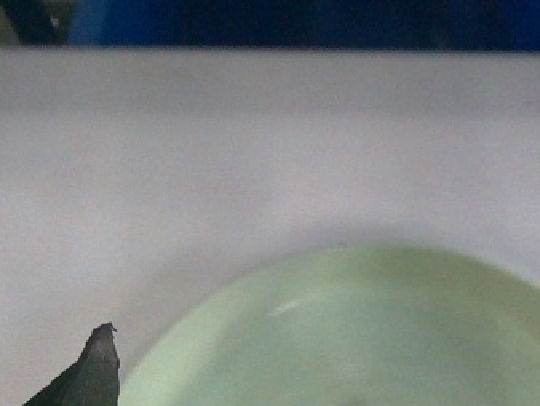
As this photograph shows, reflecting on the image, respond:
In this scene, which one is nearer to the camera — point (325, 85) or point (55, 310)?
point (55, 310)

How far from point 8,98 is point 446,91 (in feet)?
0.576

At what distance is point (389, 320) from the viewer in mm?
215

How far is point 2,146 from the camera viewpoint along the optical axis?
255mm

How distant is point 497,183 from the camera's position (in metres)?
0.245

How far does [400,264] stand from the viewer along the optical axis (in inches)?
8.44

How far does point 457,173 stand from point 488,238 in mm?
29

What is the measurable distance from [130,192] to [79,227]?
2.2 cm

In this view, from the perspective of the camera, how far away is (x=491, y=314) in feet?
0.694

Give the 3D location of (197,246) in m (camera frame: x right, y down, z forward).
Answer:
(-0.026, 0.016, 0.232)

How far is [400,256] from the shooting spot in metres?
0.213

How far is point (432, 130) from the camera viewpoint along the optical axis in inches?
10.08

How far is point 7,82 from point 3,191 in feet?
0.165

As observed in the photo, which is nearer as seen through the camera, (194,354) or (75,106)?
(194,354)

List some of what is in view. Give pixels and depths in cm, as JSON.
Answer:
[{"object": "pale green plate", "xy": [273, 302], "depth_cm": 21.5}]

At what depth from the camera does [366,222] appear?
23.6 centimetres

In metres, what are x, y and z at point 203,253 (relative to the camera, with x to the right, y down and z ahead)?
(-0.023, 0.018, 0.231)
